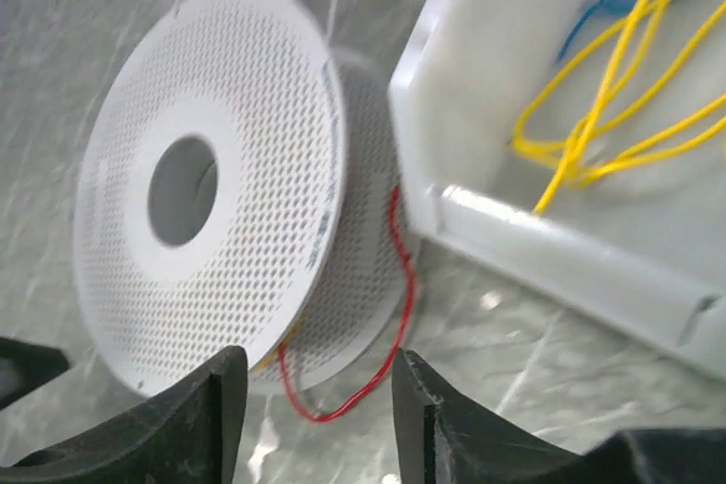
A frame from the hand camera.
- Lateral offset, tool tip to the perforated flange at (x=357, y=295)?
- 1.4 centimetres to the right
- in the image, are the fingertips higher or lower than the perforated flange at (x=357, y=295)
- lower
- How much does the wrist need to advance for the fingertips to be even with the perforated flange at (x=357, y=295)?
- about 9.3 centimetres
